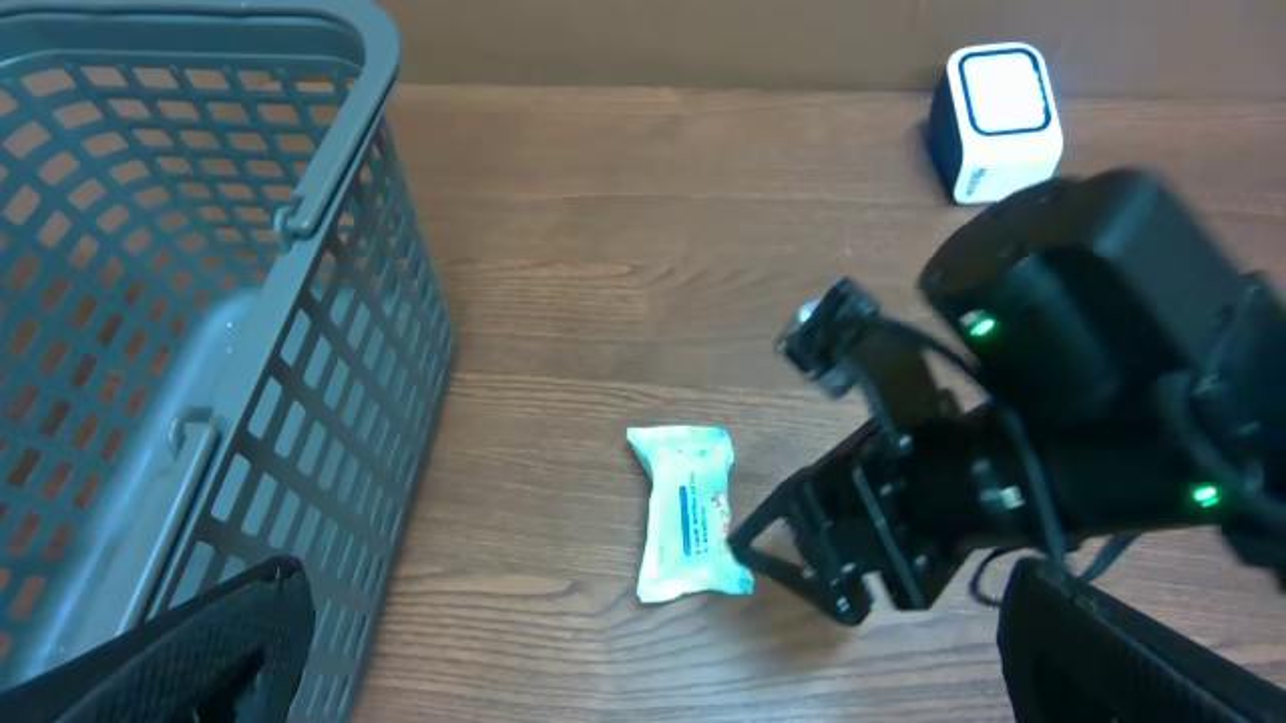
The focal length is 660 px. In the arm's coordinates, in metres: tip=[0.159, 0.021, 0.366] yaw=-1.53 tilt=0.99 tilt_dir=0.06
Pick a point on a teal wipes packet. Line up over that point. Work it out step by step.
Teal wipes packet: pixel (686, 452)
Where the gripper would land: (659, 709)
Gap right in the image ≈ 0.021 m
Gap up in the image ≈ 0.166 m
Image right, in the arm's axes = (cos(yaw), sin(yaw)) = (cos(-1.53), sin(-1.53)) = (0.041, -0.999)
Image up, in the arm's axes = (-sin(yaw), cos(yaw)) = (0.999, 0.041)
Move = gap right × image right + gap up × image up = 0.021 × (0.041, -0.999) + 0.166 × (0.999, 0.041) = (0.167, -0.014) m
Target = tip + move = (0.159, 0.021) + (0.167, -0.014) = (0.326, 0.007) m
Length of the move = √(0.167² + (-0.014)²) = 0.168 m
Lined up to begin with (within 0.02 m)? 0.168 ≥ 0.02, so no
